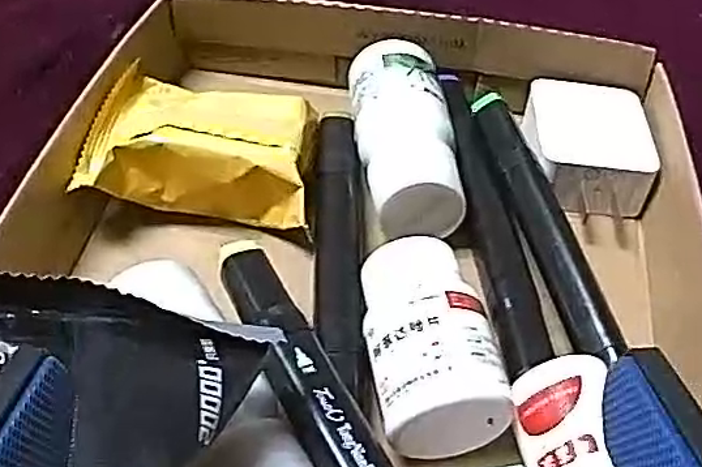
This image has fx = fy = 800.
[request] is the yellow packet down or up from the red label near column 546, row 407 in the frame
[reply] up
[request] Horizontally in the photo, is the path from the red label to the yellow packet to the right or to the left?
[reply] left
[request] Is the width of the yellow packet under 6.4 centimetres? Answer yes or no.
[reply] yes
